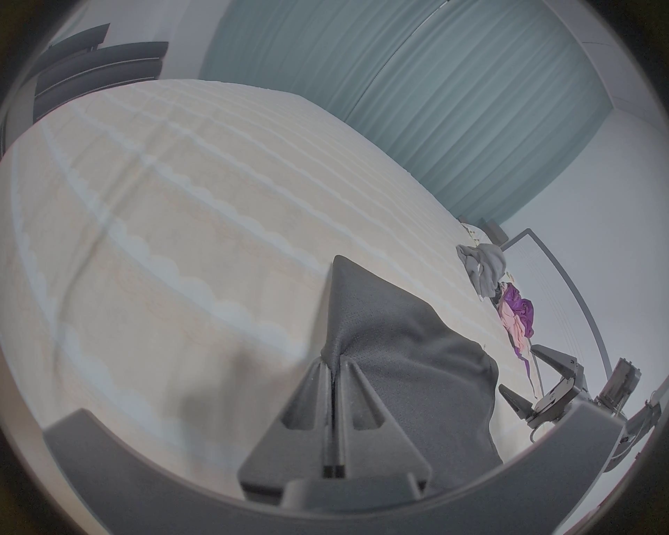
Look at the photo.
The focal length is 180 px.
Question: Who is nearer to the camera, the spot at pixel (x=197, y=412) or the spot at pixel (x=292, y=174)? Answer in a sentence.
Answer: Between the spot at pixel (x=292, y=174) and the spot at pixel (x=197, y=412), the nearer to the camera turns out to be the spot at pixel (x=197, y=412).

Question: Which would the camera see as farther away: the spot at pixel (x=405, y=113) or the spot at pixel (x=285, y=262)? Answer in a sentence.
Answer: Of the spot at pixel (x=405, y=113) and the spot at pixel (x=285, y=262), the camera is farther from the spot at pixel (x=405, y=113).

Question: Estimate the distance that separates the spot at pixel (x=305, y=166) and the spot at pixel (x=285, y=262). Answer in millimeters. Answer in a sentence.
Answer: A string stretched from the spot at pixel (x=305, y=166) to the spot at pixel (x=285, y=262) would measure 200 mm.

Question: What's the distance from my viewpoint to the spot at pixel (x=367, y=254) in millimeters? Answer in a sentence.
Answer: Relative to the camera, the spot at pixel (x=367, y=254) sits at a depth of 224 mm.

